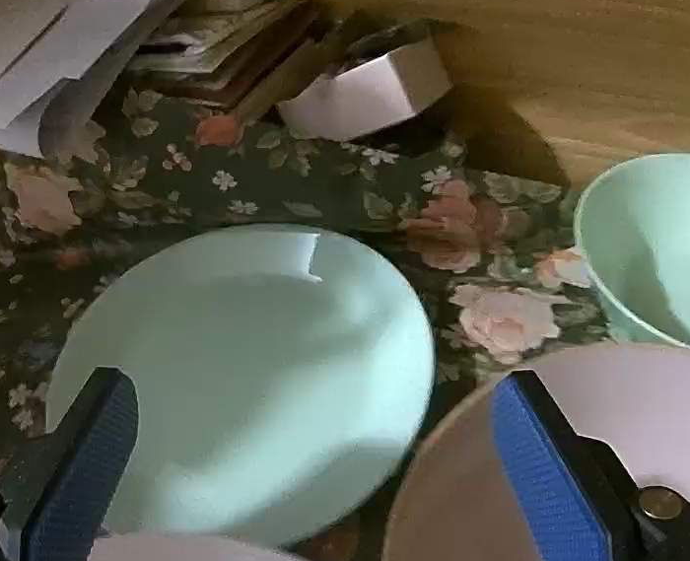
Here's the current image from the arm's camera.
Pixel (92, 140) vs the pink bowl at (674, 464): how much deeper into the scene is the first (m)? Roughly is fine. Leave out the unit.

0.09

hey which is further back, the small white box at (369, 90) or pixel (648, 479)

small white box at (369, 90)

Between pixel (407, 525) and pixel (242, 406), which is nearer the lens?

pixel (407, 525)

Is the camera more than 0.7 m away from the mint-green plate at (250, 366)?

Nope

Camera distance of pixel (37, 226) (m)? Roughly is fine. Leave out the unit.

0.33

